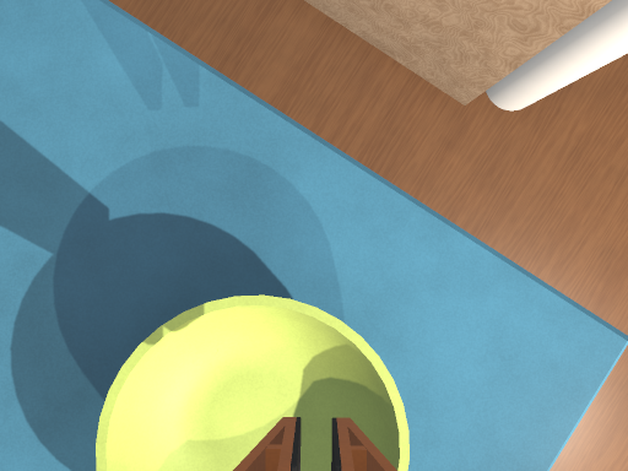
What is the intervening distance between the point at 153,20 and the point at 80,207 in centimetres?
84.1

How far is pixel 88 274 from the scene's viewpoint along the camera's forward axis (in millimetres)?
201

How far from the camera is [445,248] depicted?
207 mm

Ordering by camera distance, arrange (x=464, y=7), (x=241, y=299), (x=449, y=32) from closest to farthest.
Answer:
1. (x=241, y=299)
2. (x=464, y=7)
3. (x=449, y=32)

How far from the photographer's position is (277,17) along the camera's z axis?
96.1cm

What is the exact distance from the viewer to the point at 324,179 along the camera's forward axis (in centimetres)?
20.5

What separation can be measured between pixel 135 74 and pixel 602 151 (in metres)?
0.96

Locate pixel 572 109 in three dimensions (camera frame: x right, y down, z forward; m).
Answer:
(0.427, -0.208, 0.984)

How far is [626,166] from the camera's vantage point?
0.99 metres

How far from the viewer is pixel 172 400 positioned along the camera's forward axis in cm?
19.6

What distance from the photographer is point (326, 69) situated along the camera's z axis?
0.96m

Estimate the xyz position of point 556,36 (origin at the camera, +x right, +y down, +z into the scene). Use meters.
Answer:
(0.259, -0.213, 0.637)

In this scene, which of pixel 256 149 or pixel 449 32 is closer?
pixel 256 149

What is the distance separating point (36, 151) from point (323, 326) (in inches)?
4.45

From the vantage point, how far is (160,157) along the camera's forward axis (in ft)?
0.66

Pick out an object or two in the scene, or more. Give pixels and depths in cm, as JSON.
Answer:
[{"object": "bowl", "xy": [244, 388], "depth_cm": 20.0}]

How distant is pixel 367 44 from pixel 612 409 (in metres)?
0.72
